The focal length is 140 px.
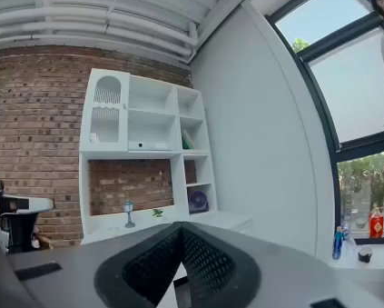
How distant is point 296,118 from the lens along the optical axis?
764 mm

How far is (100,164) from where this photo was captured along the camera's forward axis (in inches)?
39.14

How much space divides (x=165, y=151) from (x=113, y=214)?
643 mm

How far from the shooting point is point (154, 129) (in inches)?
48.83

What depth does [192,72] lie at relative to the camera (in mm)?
1728

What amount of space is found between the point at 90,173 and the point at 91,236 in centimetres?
51.4

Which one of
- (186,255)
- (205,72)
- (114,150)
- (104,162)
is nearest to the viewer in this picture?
(186,255)

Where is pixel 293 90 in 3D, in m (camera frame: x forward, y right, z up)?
(0.767, 0.682, 0.422)

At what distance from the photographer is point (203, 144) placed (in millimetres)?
1259

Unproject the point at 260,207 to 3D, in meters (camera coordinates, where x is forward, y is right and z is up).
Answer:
(0.934, 0.510, -0.394)

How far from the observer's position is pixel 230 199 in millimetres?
1154

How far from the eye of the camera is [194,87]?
1.697m

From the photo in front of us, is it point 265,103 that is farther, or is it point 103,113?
point 265,103

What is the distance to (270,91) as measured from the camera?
90.3 cm

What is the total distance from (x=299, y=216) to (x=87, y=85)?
6.640 feet

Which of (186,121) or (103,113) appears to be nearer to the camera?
(103,113)

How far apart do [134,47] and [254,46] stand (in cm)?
124.7
